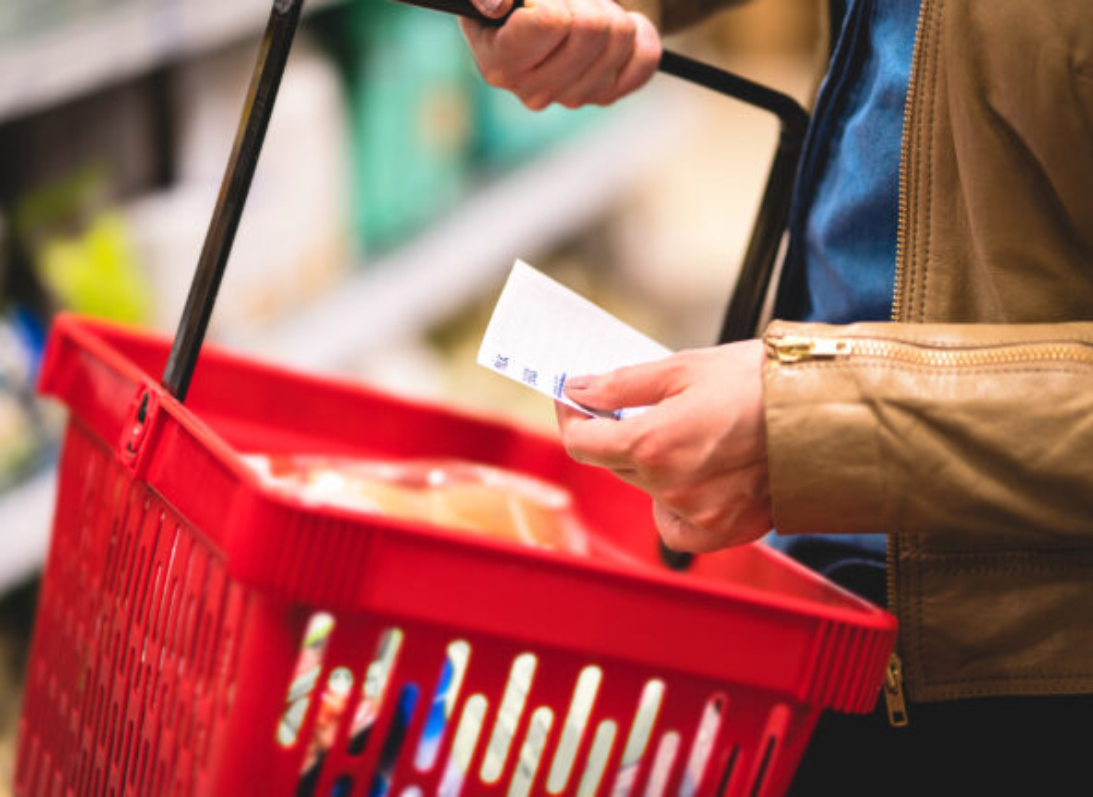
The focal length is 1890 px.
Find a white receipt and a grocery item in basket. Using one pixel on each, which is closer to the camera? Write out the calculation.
White receipt: at (558, 338), depth ≈ 100.2 cm
Grocery item in basket: at (436, 495), depth ≈ 118.7 cm
Compare the depths: 100.2 < 118.7
Closer: white receipt
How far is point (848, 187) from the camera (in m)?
1.090
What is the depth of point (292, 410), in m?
1.292
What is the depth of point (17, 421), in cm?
168.2
